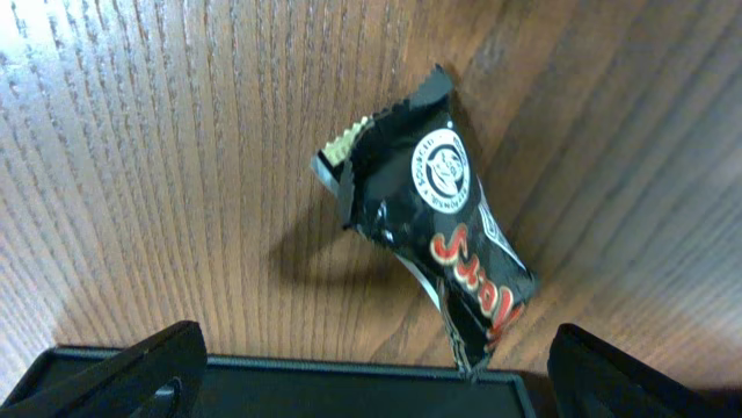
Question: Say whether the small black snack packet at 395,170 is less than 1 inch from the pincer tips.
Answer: nope

